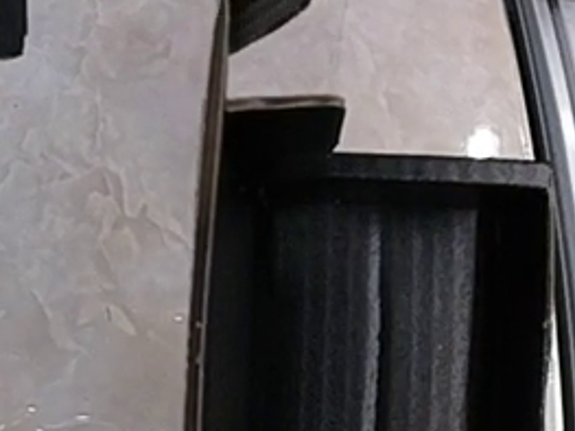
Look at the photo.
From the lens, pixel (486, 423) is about 21.0 cm away.
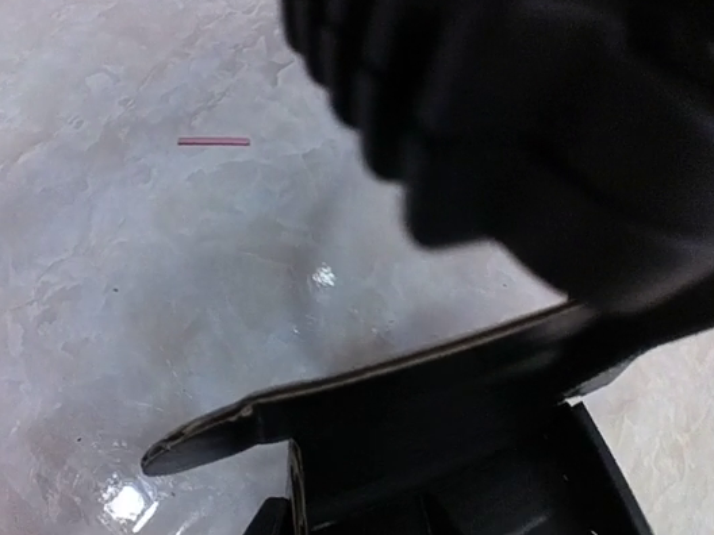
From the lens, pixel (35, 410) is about 14.5 cm away.
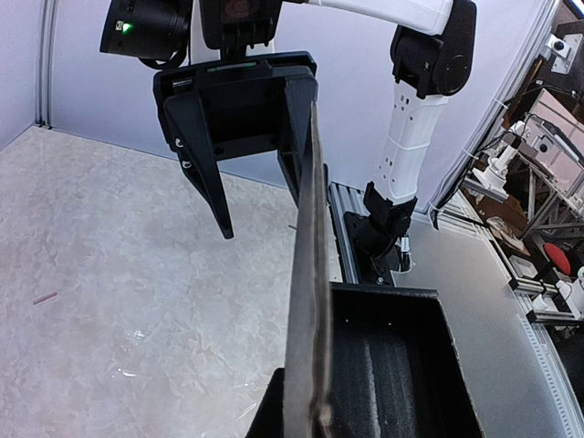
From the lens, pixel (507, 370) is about 48.3 cm away.
